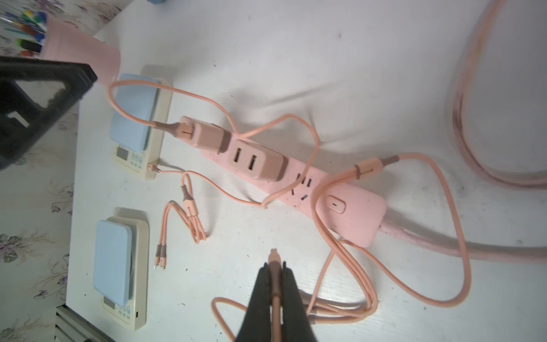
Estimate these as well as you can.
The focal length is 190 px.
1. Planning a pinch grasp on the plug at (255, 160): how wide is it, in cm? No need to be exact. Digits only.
3
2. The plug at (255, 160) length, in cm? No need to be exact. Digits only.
5
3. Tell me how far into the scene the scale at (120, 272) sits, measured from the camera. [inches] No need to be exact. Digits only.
13
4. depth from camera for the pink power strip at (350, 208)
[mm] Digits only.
170
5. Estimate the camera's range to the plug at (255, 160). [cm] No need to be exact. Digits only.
17
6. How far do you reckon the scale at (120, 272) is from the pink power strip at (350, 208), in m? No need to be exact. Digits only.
0.39
